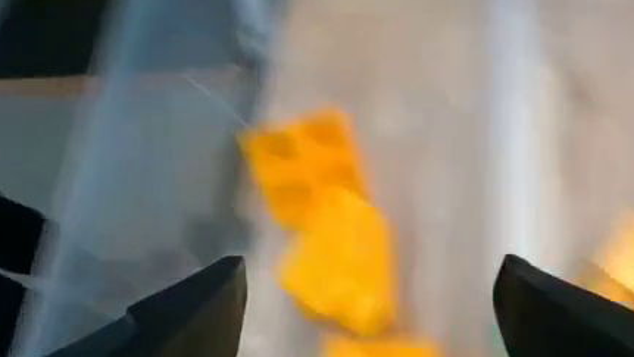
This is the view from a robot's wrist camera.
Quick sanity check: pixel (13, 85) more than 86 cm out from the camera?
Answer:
Yes.
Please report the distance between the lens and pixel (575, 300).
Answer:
The distance from the camera to pixel (575, 300) comes out to 8.0 cm.
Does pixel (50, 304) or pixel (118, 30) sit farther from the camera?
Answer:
Comparing pixel (50, 304) with pixel (118, 30), the object at greater depth is pixel (118, 30).
